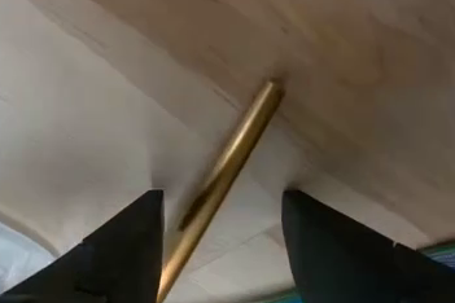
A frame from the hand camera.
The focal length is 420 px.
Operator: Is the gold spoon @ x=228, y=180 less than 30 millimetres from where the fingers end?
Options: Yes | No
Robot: Yes
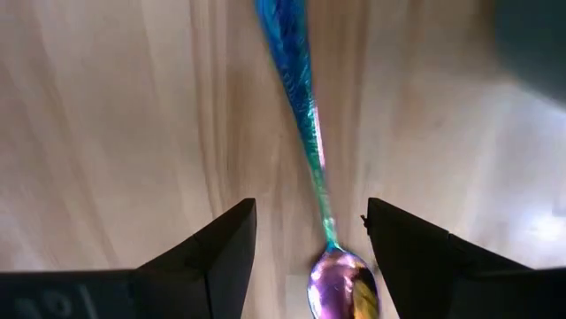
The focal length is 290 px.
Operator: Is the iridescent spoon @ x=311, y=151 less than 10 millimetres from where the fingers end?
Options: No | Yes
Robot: No
